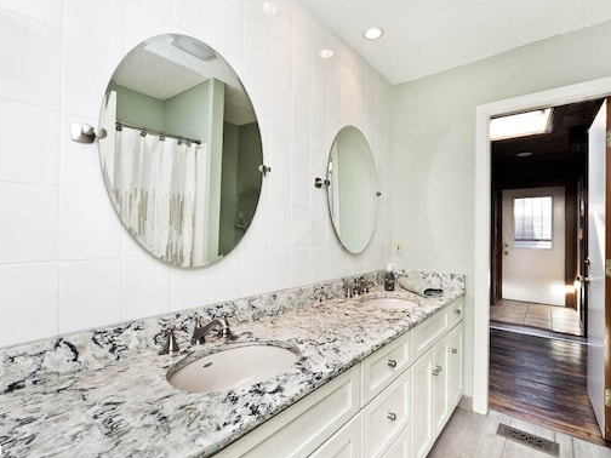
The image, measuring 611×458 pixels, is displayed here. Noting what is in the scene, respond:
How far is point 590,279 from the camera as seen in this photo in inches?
85.1

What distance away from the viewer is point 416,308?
5.16ft

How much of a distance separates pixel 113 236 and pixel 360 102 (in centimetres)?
173

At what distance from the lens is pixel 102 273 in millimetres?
952

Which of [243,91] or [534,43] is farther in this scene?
[534,43]

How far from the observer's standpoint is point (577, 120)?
8.96ft

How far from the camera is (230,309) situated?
4.18ft

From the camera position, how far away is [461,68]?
84.2 inches

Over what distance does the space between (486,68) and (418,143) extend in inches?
25.1

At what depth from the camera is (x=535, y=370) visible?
2578mm

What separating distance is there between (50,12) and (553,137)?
4147 millimetres

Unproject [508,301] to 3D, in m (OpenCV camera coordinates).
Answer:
(3.60, 1.27, 5.30)

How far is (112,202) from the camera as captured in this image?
3.18ft

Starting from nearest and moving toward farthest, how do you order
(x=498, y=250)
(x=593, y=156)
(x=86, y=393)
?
(x=86, y=393) → (x=593, y=156) → (x=498, y=250)

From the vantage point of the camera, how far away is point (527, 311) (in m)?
4.49

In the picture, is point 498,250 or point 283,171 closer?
point 283,171

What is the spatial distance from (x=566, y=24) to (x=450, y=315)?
5.95ft

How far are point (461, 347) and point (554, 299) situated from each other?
165 inches

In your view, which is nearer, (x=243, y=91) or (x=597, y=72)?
(x=243, y=91)

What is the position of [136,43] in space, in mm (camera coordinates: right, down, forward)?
(-541, -601, 1030)

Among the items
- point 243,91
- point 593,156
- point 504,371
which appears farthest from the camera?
point 504,371

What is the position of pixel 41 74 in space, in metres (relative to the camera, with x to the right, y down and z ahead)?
(-0.68, -0.40, 0.84)

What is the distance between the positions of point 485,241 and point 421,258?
0.46m
